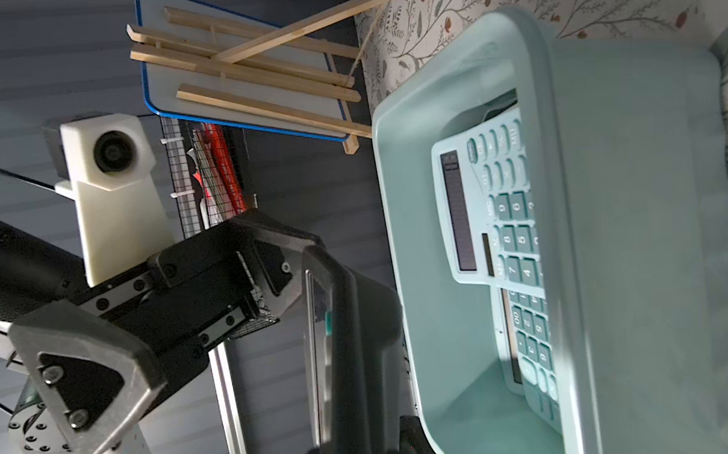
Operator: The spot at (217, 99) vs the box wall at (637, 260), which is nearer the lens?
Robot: The box wall at (637, 260)
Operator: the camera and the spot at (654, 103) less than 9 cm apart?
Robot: No
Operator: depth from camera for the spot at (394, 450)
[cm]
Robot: About 8.0 cm
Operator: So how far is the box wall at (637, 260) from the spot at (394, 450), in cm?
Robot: About 18.1 cm
